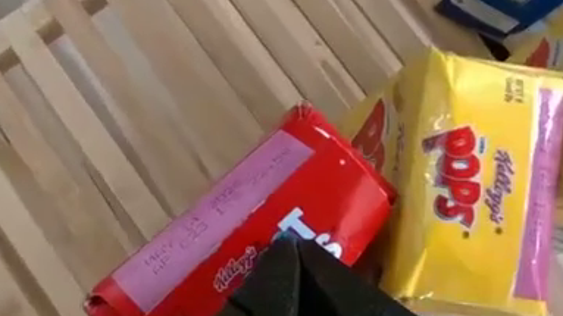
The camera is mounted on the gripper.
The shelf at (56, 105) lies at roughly 24.1 cm from the camera.
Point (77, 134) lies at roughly 23.9 cm from the camera.
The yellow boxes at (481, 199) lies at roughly 11.8 cm from the camera.
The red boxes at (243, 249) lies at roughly 11.1 cm from the camera.
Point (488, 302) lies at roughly 11.0 cm from the camera.
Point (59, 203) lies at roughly 23.3 cm from the camera.
